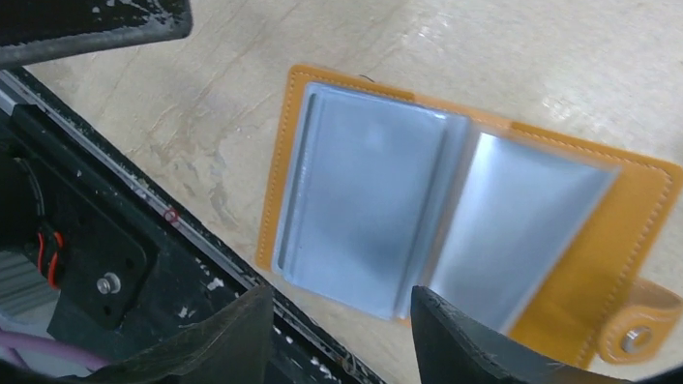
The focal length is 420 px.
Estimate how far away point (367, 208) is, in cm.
18.2
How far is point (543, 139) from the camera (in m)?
0.154
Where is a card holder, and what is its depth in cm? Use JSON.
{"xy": [404, 170], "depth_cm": 17.3}
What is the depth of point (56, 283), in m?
0.268
